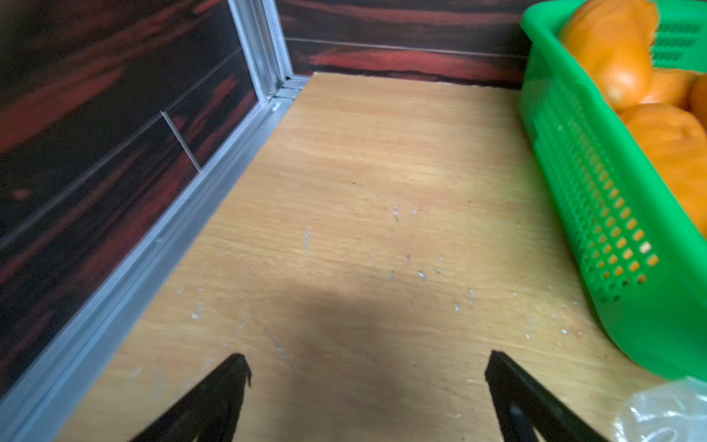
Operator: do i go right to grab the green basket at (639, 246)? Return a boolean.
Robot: true
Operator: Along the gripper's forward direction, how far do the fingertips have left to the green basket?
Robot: Still 5.1 cm.
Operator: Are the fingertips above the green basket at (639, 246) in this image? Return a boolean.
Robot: False.
